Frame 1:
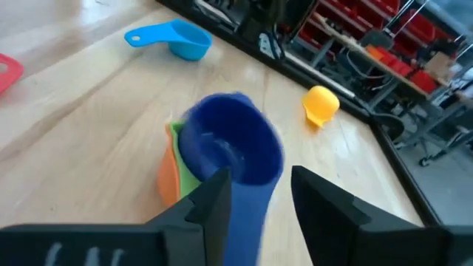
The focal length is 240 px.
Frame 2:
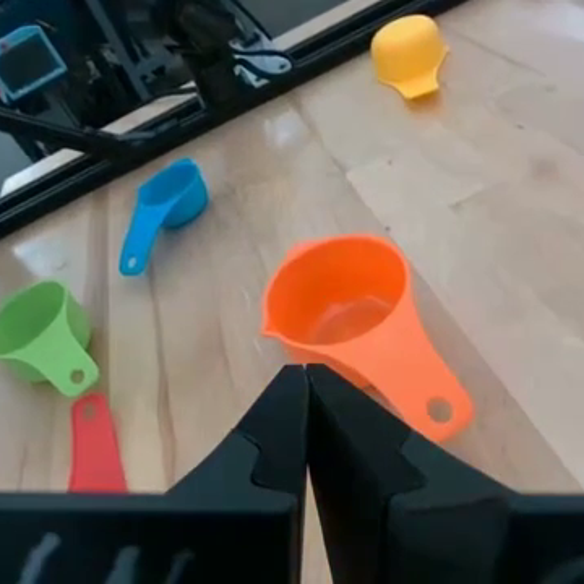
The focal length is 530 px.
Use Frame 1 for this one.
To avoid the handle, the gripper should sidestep right.
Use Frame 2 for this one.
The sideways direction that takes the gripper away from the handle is right.
